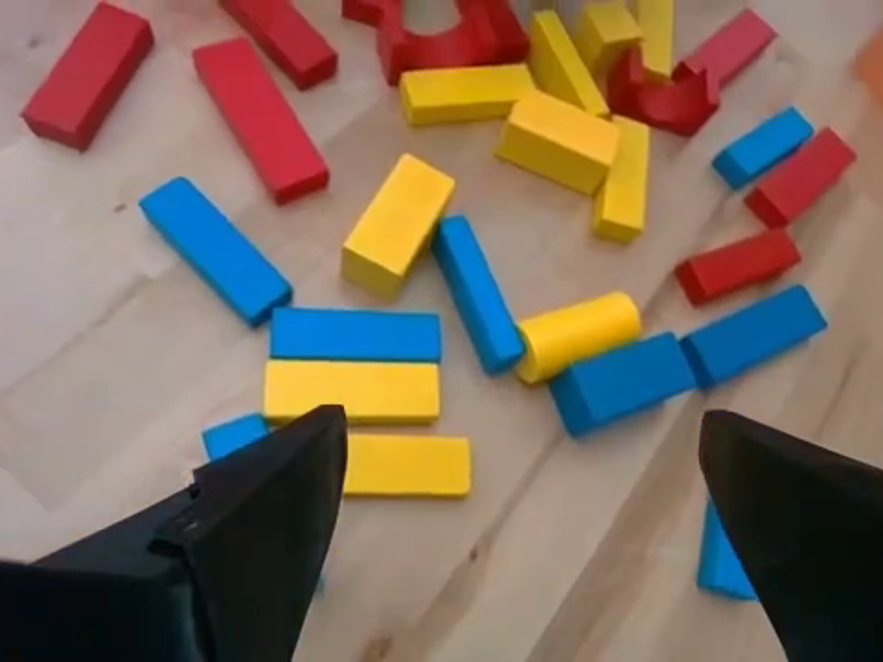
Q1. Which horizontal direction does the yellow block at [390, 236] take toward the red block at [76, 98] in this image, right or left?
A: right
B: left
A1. B

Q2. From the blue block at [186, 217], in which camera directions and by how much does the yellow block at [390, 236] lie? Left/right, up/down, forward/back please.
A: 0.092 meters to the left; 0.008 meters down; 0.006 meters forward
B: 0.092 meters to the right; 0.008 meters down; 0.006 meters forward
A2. B

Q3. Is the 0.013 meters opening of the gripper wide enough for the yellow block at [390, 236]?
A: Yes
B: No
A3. B

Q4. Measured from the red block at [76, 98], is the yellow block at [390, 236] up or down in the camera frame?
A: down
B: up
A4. A

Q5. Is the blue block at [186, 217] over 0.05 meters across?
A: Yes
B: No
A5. B

